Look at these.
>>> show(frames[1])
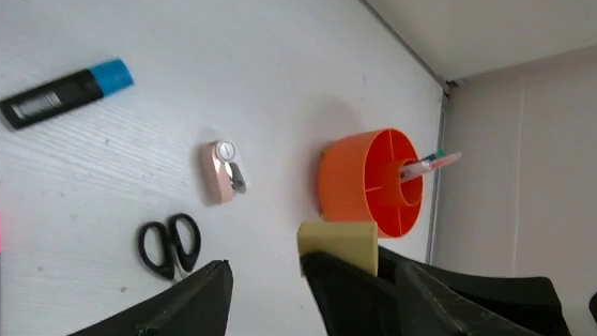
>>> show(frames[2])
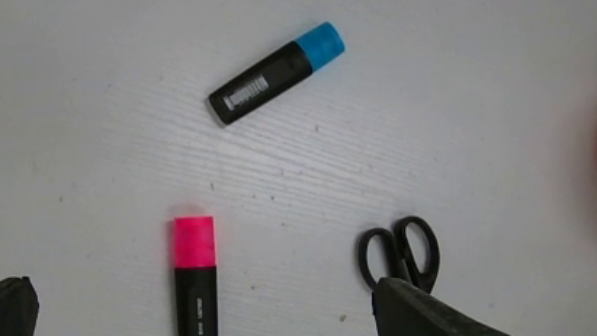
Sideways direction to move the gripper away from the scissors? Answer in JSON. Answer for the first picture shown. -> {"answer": "right"}
